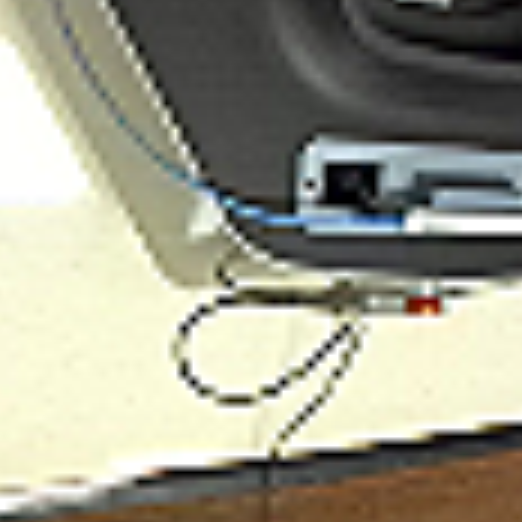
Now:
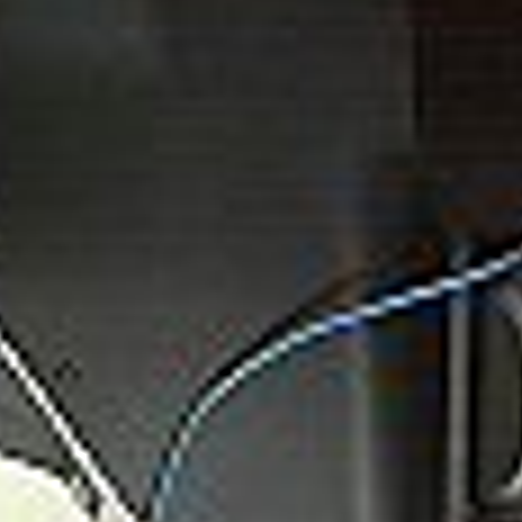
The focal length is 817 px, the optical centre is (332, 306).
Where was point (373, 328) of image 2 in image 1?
out of view
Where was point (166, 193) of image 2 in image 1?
out of view
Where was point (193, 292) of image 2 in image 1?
out of view
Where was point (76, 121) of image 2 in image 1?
out of view
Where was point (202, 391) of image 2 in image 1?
out of view
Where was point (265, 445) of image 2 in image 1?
out of view
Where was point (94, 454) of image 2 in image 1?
out of view
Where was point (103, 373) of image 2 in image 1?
out of view
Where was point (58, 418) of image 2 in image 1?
out of view
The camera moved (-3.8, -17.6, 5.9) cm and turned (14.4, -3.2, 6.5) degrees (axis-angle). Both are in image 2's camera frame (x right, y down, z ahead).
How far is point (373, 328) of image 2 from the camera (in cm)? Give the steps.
In image 1: out of view, so can't triangulate
Depth by eye ≈ 40.0 cm
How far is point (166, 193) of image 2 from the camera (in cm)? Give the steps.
In image 1: out of view, so can't triangulate
Depth by eye ≈ 38.3 cm
